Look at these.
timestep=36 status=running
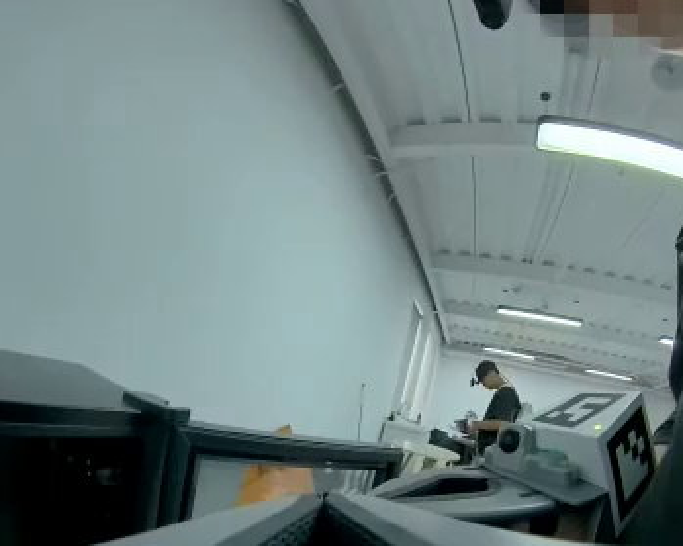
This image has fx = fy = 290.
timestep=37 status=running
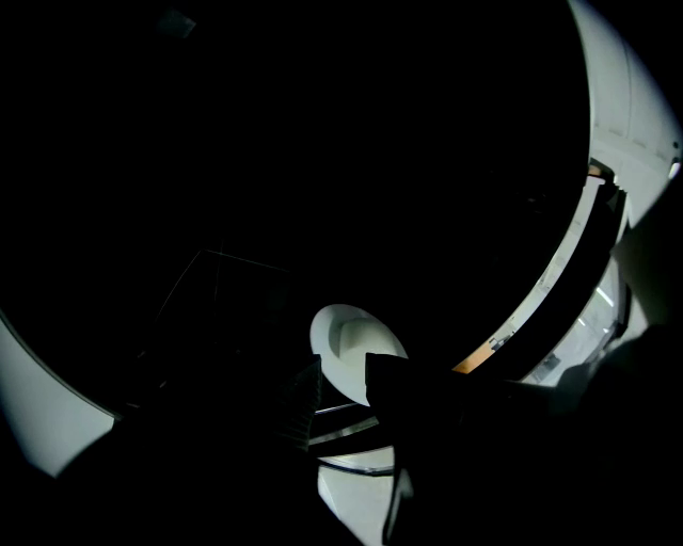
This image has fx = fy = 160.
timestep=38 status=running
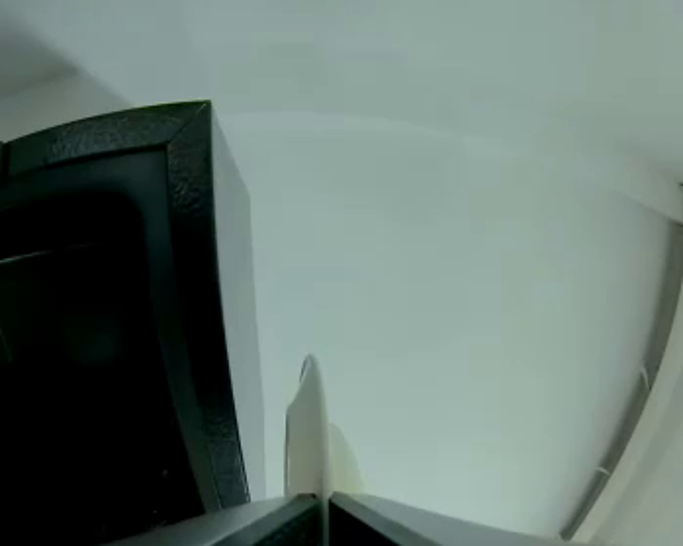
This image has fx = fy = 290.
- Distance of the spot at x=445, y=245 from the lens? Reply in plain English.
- The range from the camera to the spot at x=445, y=245 is 71 centimeters.
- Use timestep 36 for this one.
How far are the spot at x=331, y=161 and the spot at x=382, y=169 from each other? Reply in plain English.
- A string stretched from the spot at x=331, y=161 to the spot at x=382, y=169 would measure 75 centimeters.
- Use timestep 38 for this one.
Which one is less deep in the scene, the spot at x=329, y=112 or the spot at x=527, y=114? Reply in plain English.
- Between the spot at x=329, y=112 and the spot at x=527, y=114, the lens is nearest to the spot at x=329, y=112.
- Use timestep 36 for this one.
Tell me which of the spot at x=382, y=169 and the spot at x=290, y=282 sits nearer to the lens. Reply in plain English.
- Of the two, the spot at x=382, y=169 and the spot at x=290, y=282, the one nearest the camera is the spot at x=290, y=282.
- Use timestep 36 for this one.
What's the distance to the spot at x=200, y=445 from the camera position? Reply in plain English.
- Looking through the camera, the spot at x=200, y=445 is about 28 centimeters away.
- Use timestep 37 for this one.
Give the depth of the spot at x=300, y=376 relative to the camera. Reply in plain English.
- Measured from the camera, the spot at x=300, y=376 is 7 centimeters away.
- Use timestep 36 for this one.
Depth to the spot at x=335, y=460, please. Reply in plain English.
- Relative to the camera, the spot at x=335, y=460 sits at a depth of 37 centimeters.
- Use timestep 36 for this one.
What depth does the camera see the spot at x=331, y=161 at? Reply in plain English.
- The image puts the spot at x=331, y=161 at a depth of 179 centimeters.
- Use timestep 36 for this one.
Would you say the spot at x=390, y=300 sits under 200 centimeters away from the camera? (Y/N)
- N
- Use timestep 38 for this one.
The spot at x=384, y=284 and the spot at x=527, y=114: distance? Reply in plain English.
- The estimated distance from the spot at x=527, y=114 to the spot at x=384, y=284 is 58 centimeters.
